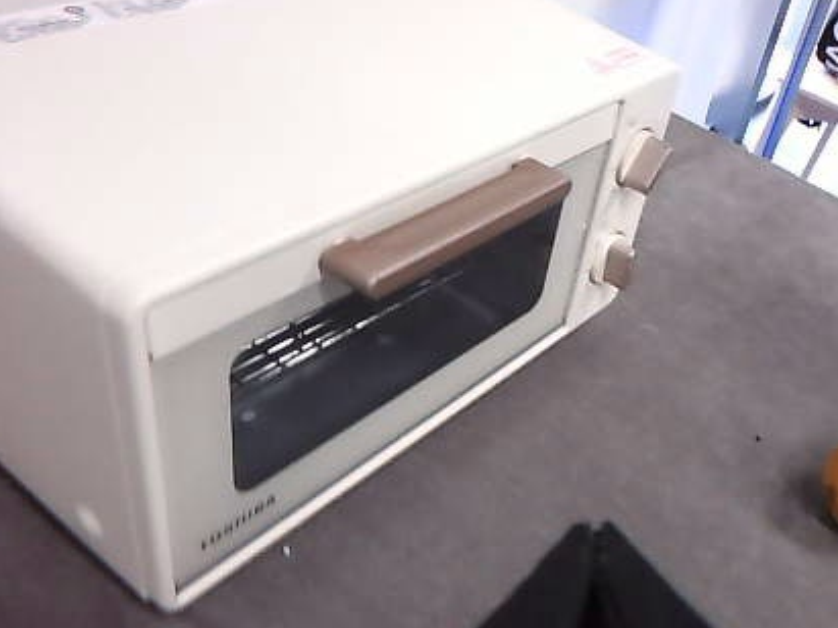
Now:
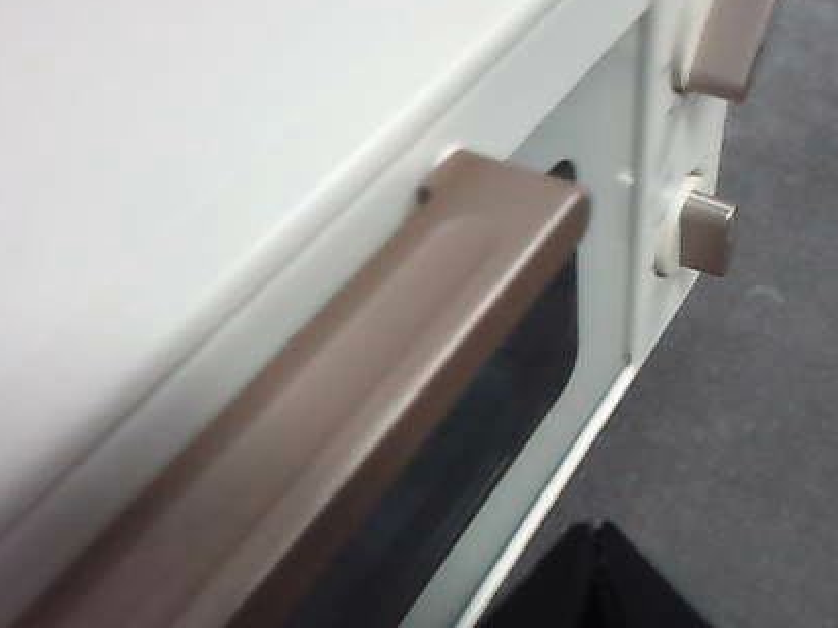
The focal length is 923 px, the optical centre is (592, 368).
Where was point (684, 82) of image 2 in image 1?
[621, 179]
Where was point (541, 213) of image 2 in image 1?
[556, 179]
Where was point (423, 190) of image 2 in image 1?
[514, 164]
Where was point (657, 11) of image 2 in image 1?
[614, 142]
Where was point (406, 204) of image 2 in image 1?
[508, 167]
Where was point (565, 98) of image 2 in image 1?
[569, 160]
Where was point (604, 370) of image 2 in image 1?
[549, 320]
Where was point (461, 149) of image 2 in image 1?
[530, 157]
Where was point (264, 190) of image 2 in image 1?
[469, 143]
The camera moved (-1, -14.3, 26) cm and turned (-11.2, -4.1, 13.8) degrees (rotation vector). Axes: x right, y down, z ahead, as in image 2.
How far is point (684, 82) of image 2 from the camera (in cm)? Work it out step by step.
In image 1: (621, 179)
Lens distortion: small
Corrected for the turn = (621, 179) rotated by (11.2, 4.1, -13.8) degrees = (619, -29)
Disparity in y = -29 - 82 = -111 px
Pixels from centre = -29 - 368 = -397 px
Depth = (focal length * move down - pixels from centre * move ahead) / disparity = (923 * (-14.3) - (-397) * 26) / (-111) = (-13198.9 - (-10322)) / (-111) = -2876.9 / (-111) = 25.9 cm
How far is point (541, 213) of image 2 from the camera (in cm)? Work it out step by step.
In image 1: (556, 179)
Lens distortion: small
Corrected for the turn = (556, 179) rotated by (11.2, 4.1, -13.8) degrees = (552, -10)
Disparity in y = -10 - 213 = -223 px
Pixels from centre = -10 - 368 = -378 px
Depth = (focal length * move down - pixels from centre * move ahead) / disparity = (923 * (-14.3) - (-378) * 26) / (-223) = (-13198.9 - (-9828)) / (-223) = -3370.9 / (-223) = 15.1 cm
